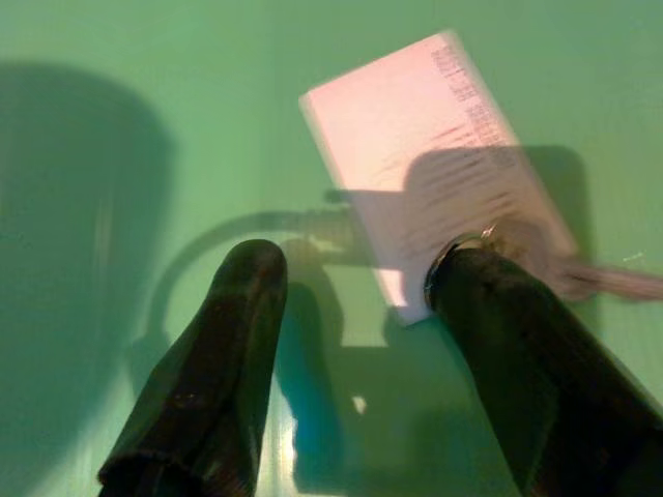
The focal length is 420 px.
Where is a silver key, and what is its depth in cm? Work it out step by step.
Location: (521, 240)
Edge pixels: (484, 234), (640, 300)
Apparent size = √((640 - 484)² + (300 - 234)²) = 169 px
True size ≈ 4.3 cm
Depth = focal length × true size / apparent size = 420 × 4.3 / 169 = 10.7 cm
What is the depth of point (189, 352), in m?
0.06
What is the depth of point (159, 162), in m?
0.13
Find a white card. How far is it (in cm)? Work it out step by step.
Location: (415, 139)
Edge pixels: (355, 209), (515, 138)
Apparent size = √((515 - 355)² + (209 - 138)²) = 175 px
True size ≈ 5.1 cm
Depth = focal length × true size / apparent size = 420 × 5.1 / 175 = 12.2 cm
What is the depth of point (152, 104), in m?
0.14
